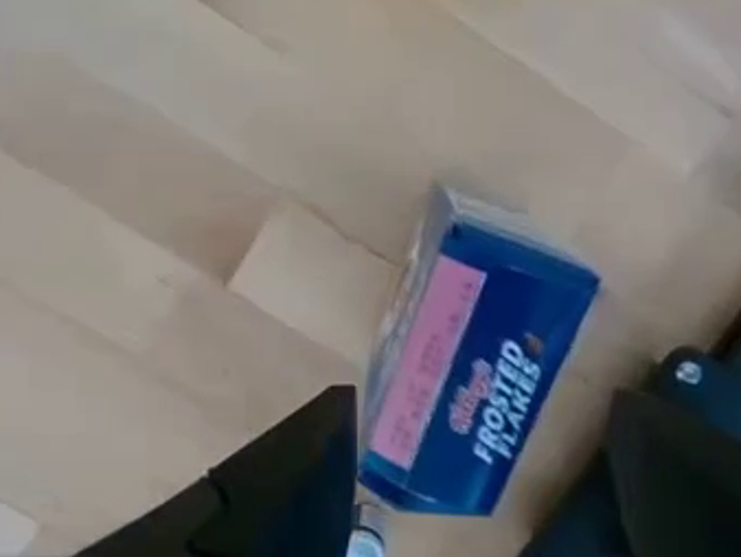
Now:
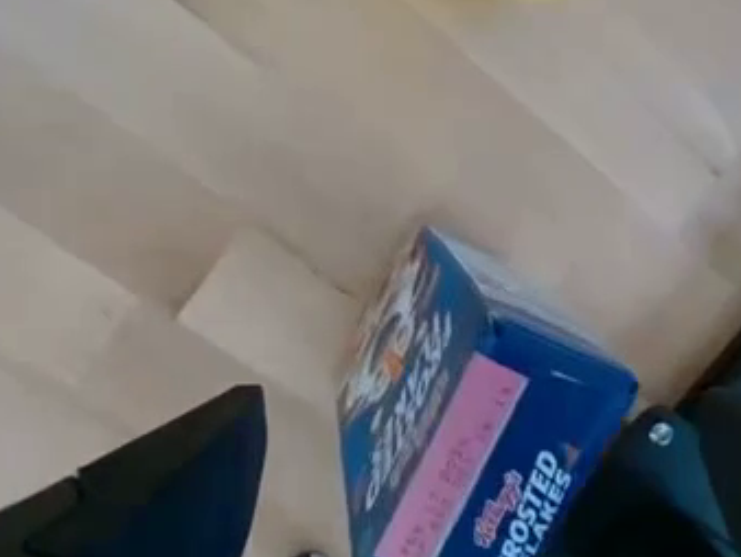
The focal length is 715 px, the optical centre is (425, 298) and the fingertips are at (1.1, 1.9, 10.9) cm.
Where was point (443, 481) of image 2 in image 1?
[421, 373]
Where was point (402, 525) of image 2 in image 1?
[389, 416]
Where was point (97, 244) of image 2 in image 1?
[156, 225]
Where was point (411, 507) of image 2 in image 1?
[395, 399]
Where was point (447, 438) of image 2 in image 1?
[421, 334]
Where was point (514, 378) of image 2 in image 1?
[474, 274]
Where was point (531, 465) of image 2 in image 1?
[497, 354]
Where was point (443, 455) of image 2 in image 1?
[419, 349]
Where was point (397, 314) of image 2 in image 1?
[411, 260]
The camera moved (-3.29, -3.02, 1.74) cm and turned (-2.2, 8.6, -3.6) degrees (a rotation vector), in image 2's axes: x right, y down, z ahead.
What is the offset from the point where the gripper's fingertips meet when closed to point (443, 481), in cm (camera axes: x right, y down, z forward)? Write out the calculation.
Match in image 1: (421, 373)
Lens distortion: small
Without the rotation = (421, 373) rotated by (2.2, -8.6, 3.6) degrees = (309, 342)
Shift in y = 342 - 481 = -139 px
Pixels from centre = 342 - 298 = 44 px
Depth = (focal length * move down - pixels from centre * move ahead) / shift = (715 * (-3.02) - 44 * 1.74) / (-139) = (-2159.3 - 76.56) / (-139) = -2235.86 / (-139) = 16.1 cm
Right of the camera = (x - centre x) * depth / focal length = (443 - 425) * 16.1 / 715 = 0.4 cm
Down from the camera = (y - centre y) * depth / focal length = (481 - 298) * 16.1 / 715 = 4.1 cm
Offset = (right, down, depth) - fingertips = (0.4, 4.1, 16.1) - (1.1, 1.9, 10.9) = (-0.7, 2.2, 5.2) cm
Would closing now pinch that exact spot? no
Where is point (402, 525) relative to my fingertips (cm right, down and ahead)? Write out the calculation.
Match in image 1: (389, 416)
Lens distortion: small
Without the rotation = (389, 416) rotated by (2.2, -8.6, 3.6) degrees = (274, 384)
Shift in y = 384 - 525 = -141 px
Pixels from centre = 384 - 298 = 86 px
Depth = (focal length * move down - pixels from centre * move ahead) / shift = (715 * (-3.02) - 86 * 1.74) / (-141) = (-2159.3 - 149.64) / (-141) = -2308.94 / (-141) = 16.4 cm
Right of the camera = (x - centre x) * depth / focal length = (402 - 425) * 16.4 / 715 = -0.5 cm
Down from the camera = (y - centre y) * depth / focal length = (525 - 298) * 16.4 / 715 = 5.2 cm
Offset = (right, down, depth) - fingertips = (-0.5, 5.2, 16.4) - (1.1, 1.9, 10.9) = (-1.6, 3.3, 5.5) cm
Would closing now pinch that exact spot? no
